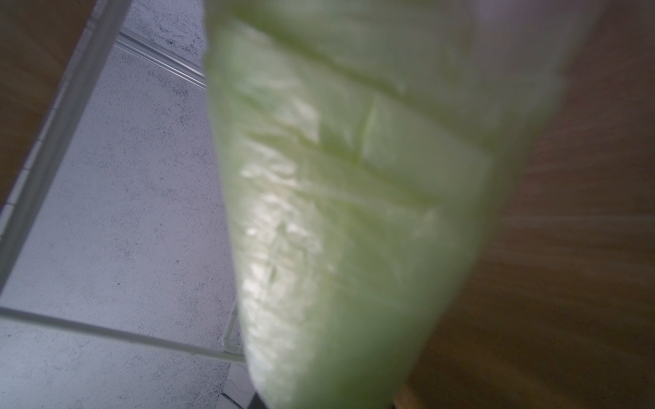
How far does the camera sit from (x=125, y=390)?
51.2 cm

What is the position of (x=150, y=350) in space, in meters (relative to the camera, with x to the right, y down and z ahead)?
(-0.395, 0.286, 0.525)

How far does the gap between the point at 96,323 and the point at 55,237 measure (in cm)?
18.4

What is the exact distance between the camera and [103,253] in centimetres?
48.7

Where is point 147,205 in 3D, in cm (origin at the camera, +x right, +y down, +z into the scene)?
(-39.4, -2.4, 51.4)

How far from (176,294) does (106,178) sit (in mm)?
278

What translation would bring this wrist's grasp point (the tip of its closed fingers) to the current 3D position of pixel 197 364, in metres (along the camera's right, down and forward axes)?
(-0.310, 0.289, 0.469)

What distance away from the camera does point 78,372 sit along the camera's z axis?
47.9cm

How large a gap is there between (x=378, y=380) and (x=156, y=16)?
60.1cm

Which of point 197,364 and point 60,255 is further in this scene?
point 197,364

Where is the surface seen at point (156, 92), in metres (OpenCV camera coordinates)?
(-0.375, -0.261, 0.515)

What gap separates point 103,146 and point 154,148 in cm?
8.9

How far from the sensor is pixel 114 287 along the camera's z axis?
49.5 centimetres

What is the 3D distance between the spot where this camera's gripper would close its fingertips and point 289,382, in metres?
0.029

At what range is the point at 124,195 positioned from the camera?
1.636 feet

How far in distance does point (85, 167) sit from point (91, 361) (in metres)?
0.382

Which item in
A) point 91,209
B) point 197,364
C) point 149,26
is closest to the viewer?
point 149,26

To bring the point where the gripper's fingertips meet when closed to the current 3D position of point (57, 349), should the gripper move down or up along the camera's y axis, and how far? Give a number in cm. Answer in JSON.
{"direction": "down", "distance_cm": 19.9}

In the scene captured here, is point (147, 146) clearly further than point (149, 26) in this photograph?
Yes

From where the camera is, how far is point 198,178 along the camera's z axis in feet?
1.805

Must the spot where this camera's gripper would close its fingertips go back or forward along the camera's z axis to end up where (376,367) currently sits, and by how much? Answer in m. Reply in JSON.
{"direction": "back", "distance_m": 0.027}

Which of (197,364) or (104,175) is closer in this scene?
(104,175)

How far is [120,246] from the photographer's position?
0.497 m

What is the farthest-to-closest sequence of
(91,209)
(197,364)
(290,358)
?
(197,364), (91,209), (290,358)

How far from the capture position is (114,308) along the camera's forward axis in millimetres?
497

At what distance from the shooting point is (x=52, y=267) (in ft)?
1.500

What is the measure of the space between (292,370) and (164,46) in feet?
2.121
